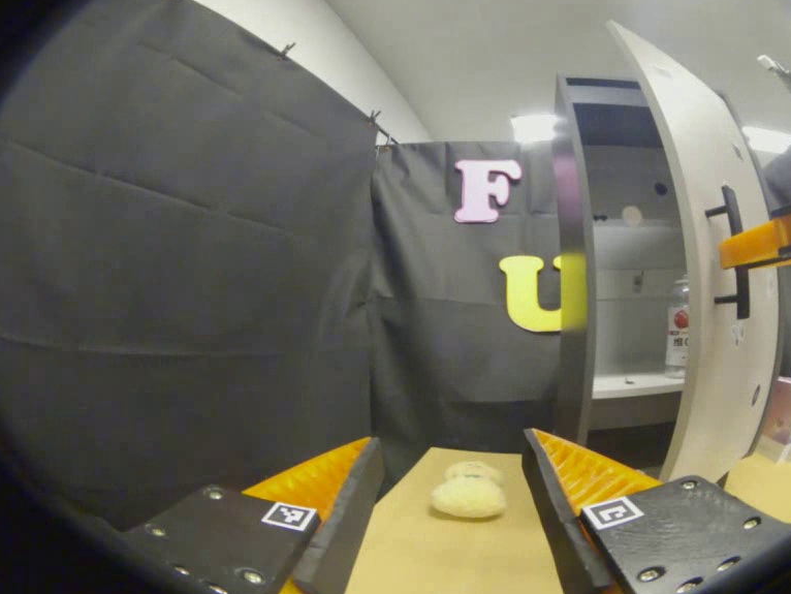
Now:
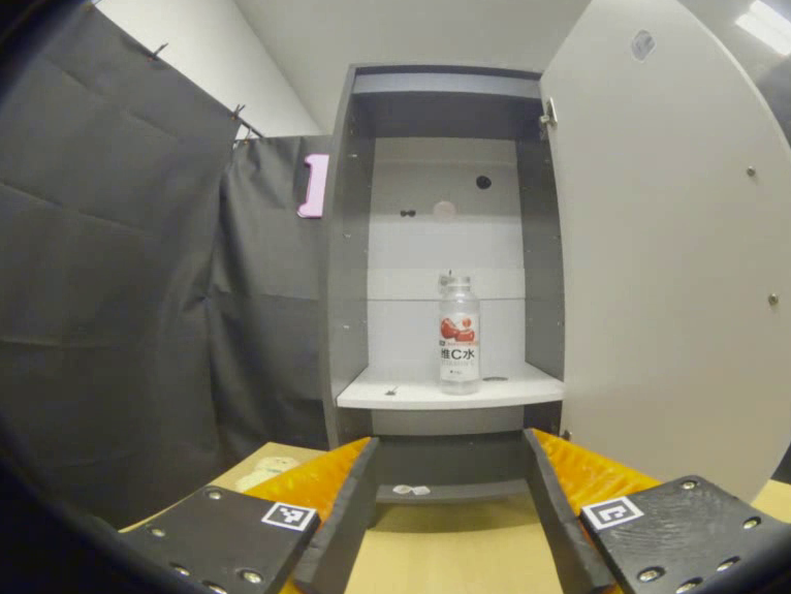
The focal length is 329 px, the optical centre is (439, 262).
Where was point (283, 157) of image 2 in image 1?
[431, 163]
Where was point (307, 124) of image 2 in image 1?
[425, 133]
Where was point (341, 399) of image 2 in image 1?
[595, 391]
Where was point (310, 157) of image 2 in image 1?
[460, 163]
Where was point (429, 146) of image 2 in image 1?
[609, 155]
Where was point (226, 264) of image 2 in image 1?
[386, 269]
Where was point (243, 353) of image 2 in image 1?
[406, 357]
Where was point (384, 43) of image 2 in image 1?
[493, 50]
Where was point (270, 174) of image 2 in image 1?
[420, 179]
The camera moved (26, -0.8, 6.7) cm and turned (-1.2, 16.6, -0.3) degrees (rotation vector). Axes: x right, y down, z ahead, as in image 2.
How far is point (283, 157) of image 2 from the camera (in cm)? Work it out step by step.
Same point in image 1: (431, 163)
Lens distortion: too large to triangulate
Estimated depth ≈ 132.5 cm
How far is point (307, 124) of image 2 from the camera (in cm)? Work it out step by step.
Same point in image 1: (425, 133)
Lens distortion: too large to triangulate
Estimated depth ≈ 287.3 cm
